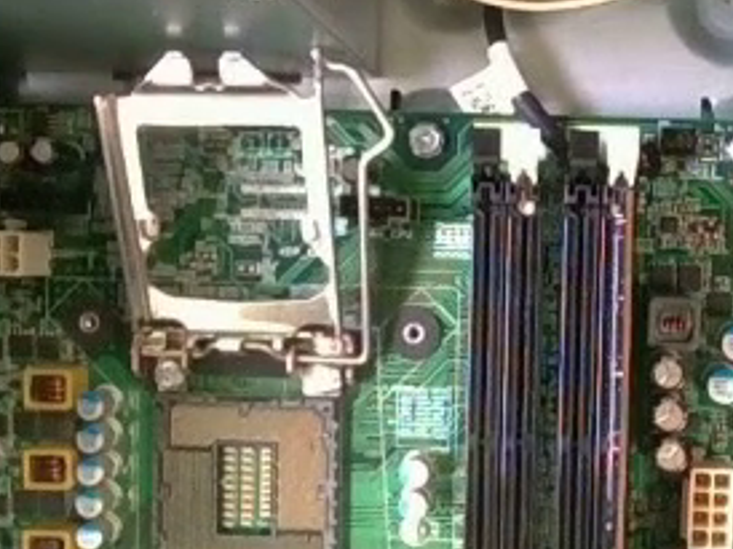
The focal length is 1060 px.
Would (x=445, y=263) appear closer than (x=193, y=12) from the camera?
No

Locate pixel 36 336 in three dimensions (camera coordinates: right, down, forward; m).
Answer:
(-0.074, 0.014, 0.257)

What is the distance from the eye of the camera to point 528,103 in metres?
0.230

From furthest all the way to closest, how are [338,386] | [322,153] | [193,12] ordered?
[338,386] > [322,153] > [193,12]

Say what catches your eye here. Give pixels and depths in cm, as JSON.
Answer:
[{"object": "CPU socket", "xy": [250, 464], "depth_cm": 24.7}]

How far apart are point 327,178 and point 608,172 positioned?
0.058 m

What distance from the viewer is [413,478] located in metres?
0.232

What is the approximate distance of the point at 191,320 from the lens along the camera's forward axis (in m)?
0.243

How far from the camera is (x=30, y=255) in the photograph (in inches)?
9.82

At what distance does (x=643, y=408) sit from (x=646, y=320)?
0.019m

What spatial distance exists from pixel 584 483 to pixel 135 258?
0.357 feet

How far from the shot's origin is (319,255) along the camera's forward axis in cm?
23.1

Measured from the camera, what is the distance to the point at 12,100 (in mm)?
266

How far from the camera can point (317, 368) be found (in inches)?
9.55

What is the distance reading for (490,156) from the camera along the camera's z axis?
219mm

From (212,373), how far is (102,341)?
0.086ft

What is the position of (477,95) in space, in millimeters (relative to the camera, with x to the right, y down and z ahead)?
(26, -41, 243)

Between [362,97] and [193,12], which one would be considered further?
[362,97]
